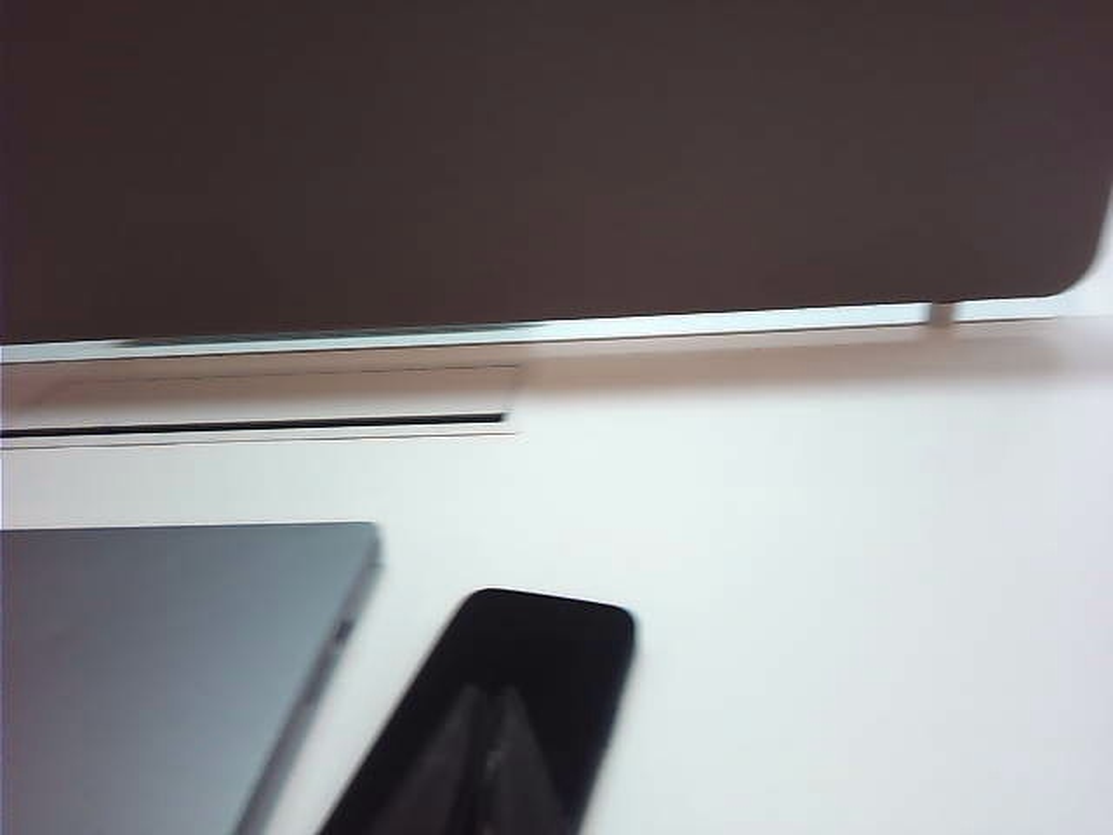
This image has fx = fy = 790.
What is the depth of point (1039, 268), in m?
0.574
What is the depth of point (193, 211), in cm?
59.9
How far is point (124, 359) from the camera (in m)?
0.685
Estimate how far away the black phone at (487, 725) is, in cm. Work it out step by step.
Physical size ≈ 7.9 cm
Edges: (402, 701), (599, 758)
Size in the image = √((599 − 402)² + (758 − 701)²) = 205 px
Distance = focal length × physical size ÷ size in the image = 790 × 7.9 ÷ 205 = 30.4 cm
